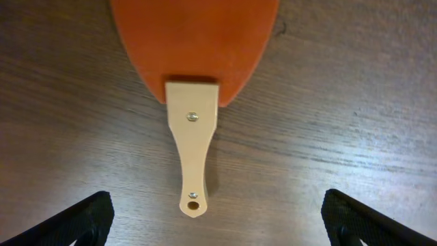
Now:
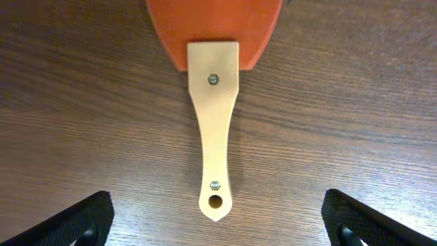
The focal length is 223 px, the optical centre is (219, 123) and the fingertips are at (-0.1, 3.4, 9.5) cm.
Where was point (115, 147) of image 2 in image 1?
[101, 156]
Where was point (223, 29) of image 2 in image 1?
[204, 68]
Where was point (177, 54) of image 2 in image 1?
[155, 88]
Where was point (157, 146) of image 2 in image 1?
[141, 157]
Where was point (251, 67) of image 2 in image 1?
[230, 103]
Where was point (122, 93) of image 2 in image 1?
[103, 112]
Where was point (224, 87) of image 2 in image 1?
[202, 124]
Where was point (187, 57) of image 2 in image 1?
[166, 94]
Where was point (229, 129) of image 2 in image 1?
[206, 155]
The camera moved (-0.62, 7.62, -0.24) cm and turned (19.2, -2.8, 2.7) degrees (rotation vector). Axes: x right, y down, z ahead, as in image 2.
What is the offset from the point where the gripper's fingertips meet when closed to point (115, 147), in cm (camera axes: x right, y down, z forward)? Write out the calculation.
Match in image 1: (101, 156)
Lens distortion: small
With the camera's turn undone = (101, 156) rotated by (-19.2, 2.8, -2.7) degrees = (105, 244)
Shift in y = 244 - 147 = 97 px
Pixels from centre = 244 - 123 = 121 px
Depth = (focal length * move down - pixels from centre * move ahead) / shift = (223 * 7.62 - 121 * (-0.24)) / 97 = (1699.26 - (-29.04)) / 97 = 1728.3 / 97 = 17.8 cm
Right of the camera = (x - centre x) * depth / focal length = (115 - 219) * 17.8 / 223 = -8.3 cm
Down from the camera = (y - centre y) * depth / focal length = (147 - 123) * 17.8 / 223 = 1.9 cm
Offset = (right, down, depth) - fingertips = (-8.3, 1.9, 17.8) - (-0.1, 3.4, 9.5) = (-8.2, -1.5, 8.3) cm
Would the fingertips close on that exact spot? no
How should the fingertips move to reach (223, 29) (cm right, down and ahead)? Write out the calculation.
Match in image 1: (204, 68)
Lens distortion: small
With the camera's turn undone = (204, 68) rotated by (-19.2, 2.8, -2.7) degrees = (214, 144)
Shift in y = 144 - 29 = 115 px
Pixels from centre = 144 - 123 = 21 px
Depth = (focal length * move down - pixels from centre * move ahead) / shift = (223 * 7.62 - 21 * (-0.24)) / 115 = (1699.26 - (-5.04)) / 115 = 1704.3 / 115 = 14.8 cm
Right of the camera = (x - centre x) * depth / focal length = (223 - 219) * 14.8 / 223 = 0.3 cm
Down from the camera = (y - centre y) * depth / focal length = (29 - 123) * 14.8 / 223 = -6.2 cm
Offset = (right, down, depth) - fingertips = (0.3, -6.2, 14.8) - (-0.1, 3.4, 9.5) = (0.4, -9.6, 5.3) cm
Would the fingertips close on that exact spot? no
